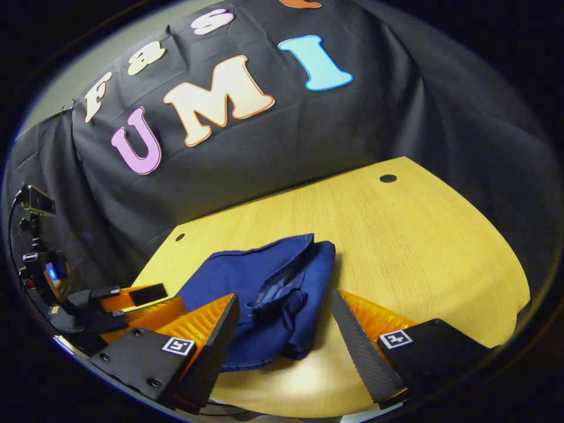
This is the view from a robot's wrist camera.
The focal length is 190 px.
Guess how far the surface at (201, 172) is from the lens. I need it in metres.
0.703
Where along the depth axis is the surface at (319, 286), counting from the camera? I need it in metres.
0.256
From the camera's point of view, is the surface at (320, 117) more than 0.3 metres away?
yes
